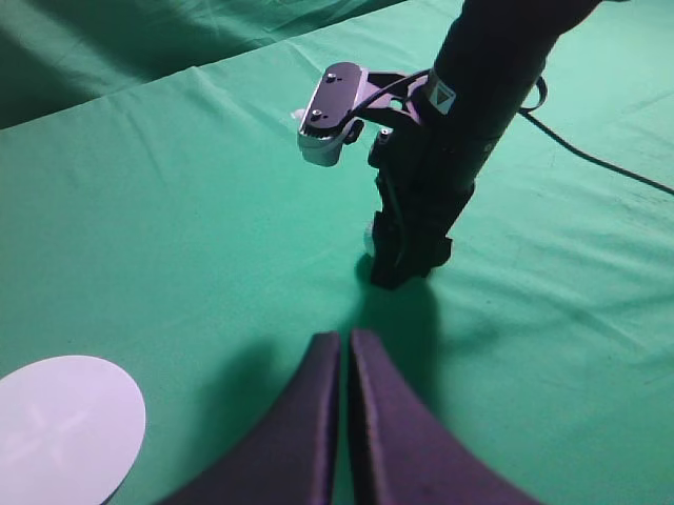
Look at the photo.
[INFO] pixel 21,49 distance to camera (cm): 58
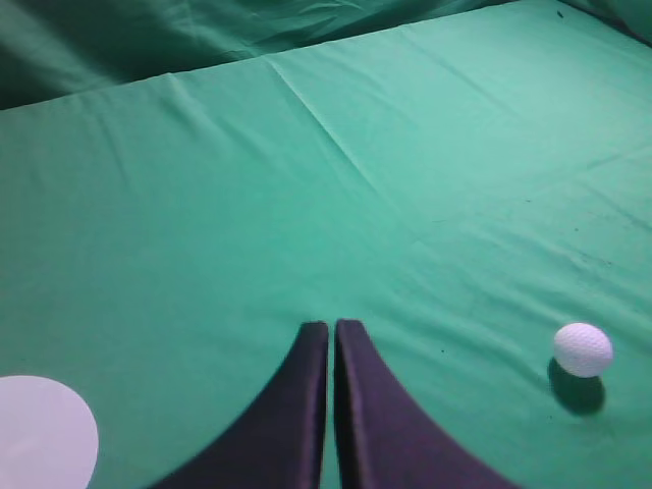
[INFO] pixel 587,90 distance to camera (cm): 69
